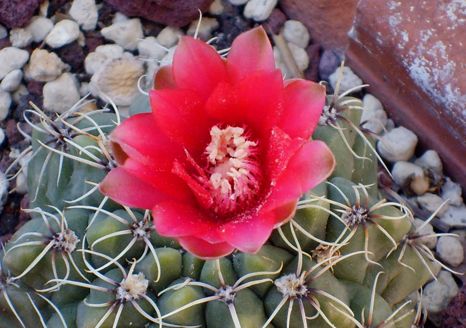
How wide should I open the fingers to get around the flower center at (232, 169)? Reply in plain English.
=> Just about 1.3 centimeters.
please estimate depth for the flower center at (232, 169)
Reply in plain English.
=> 17.0 centimeters from the camera.
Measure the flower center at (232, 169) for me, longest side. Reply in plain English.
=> 2.0 centimeters.
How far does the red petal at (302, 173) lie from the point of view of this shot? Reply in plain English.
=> Looks like 15.3 centimeters.
